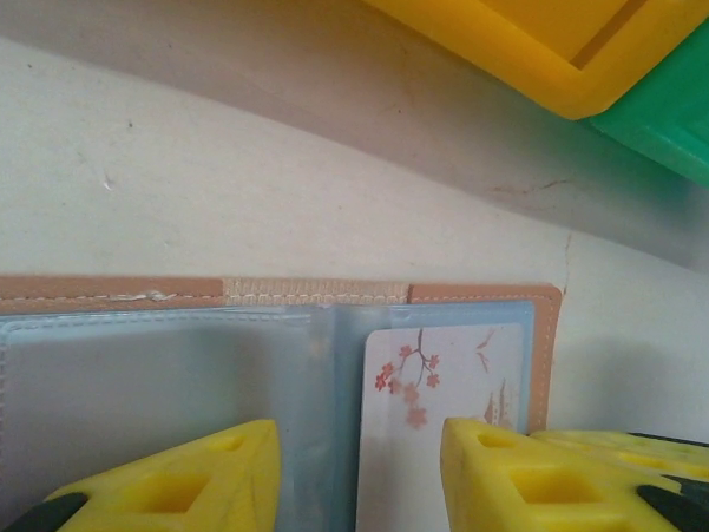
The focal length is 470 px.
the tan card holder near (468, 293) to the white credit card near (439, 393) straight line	3 centimeters
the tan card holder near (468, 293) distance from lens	13 centimeters
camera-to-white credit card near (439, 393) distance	12 centimeters
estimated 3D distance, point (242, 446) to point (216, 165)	5 centimeters
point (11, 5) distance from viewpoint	8 centimeters
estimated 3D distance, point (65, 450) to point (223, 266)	4 centimeters
